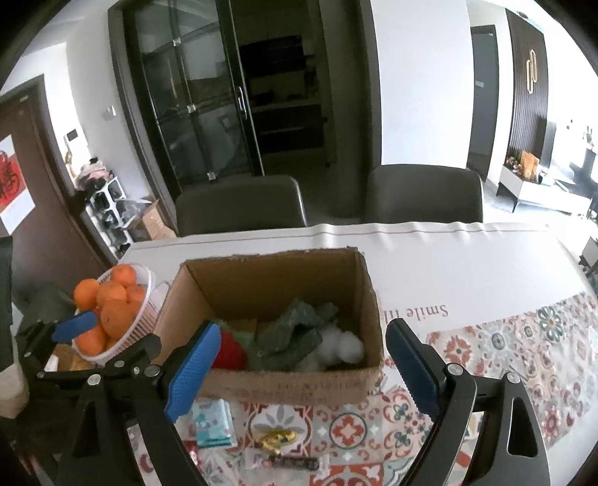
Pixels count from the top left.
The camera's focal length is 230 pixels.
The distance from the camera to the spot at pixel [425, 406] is 5.9 centimetres.
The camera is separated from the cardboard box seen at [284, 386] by 17.8 centimetres.
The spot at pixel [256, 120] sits 281.7 centimetres from the camera.
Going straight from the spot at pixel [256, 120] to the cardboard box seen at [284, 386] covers 324.5 centimetres.
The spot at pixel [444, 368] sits 6.4 centimetres from the camera.
